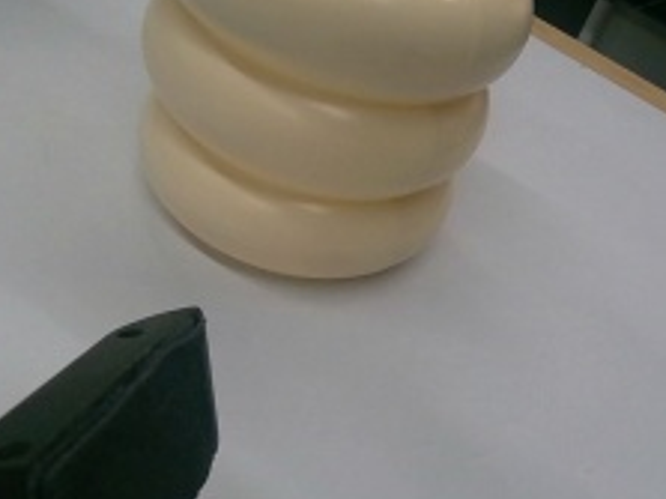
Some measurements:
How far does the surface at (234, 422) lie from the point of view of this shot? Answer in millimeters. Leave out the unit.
169
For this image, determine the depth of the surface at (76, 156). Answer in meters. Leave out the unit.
0.227
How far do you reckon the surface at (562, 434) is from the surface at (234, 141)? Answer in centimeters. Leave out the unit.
12.8
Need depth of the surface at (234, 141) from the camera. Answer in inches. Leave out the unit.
6.9
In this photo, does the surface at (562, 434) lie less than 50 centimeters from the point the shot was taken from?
Yes.
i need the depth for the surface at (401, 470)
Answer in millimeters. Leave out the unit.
169
